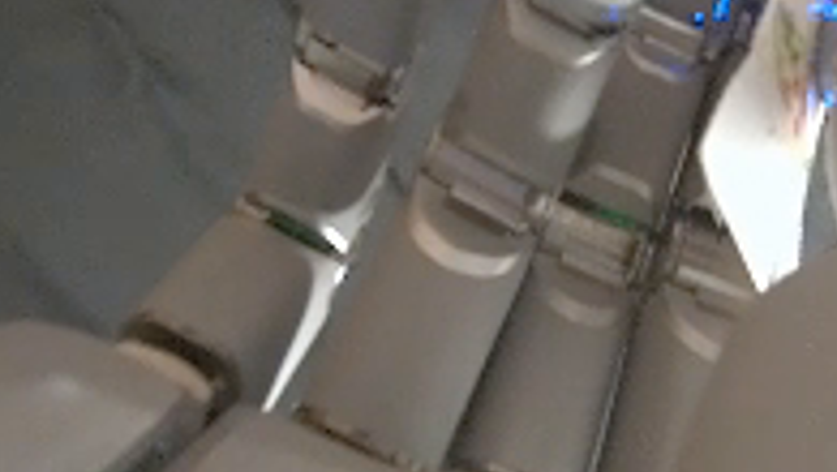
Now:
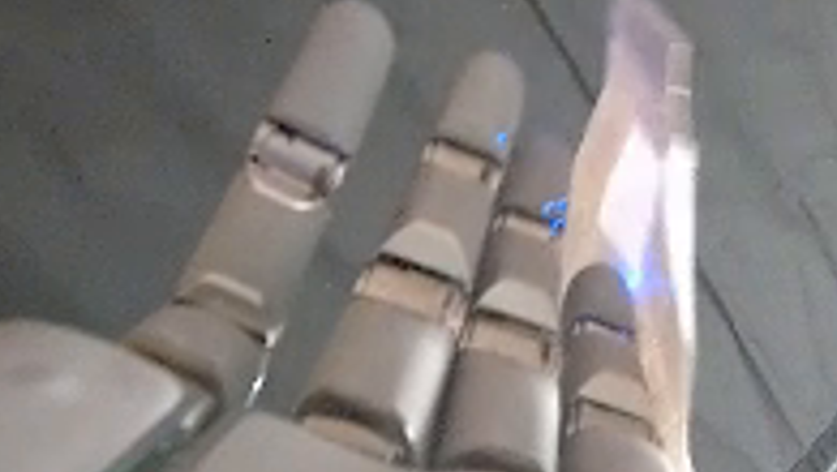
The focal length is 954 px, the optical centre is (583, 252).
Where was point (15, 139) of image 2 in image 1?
out of view
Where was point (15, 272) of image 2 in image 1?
out of view
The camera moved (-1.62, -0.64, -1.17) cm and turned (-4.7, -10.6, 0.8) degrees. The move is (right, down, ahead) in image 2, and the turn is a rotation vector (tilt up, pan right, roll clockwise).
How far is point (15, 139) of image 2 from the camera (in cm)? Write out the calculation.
In image 1: out of view, so can't triangulate
Depth ≈ 41.3 cm
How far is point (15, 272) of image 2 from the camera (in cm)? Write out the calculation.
In image 1: out of view, so can't triangulate
Depth ≈ 42.4 cm
